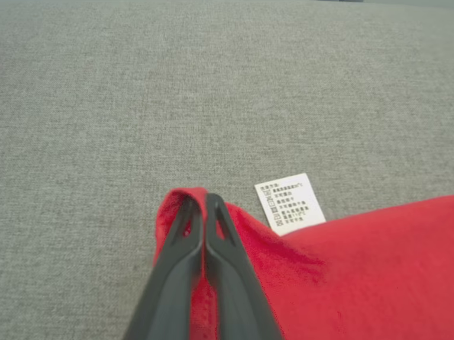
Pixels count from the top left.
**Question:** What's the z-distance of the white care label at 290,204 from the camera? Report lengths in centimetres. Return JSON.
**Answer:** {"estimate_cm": 12.9}

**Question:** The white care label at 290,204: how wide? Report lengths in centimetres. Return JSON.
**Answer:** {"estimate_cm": 2.5}

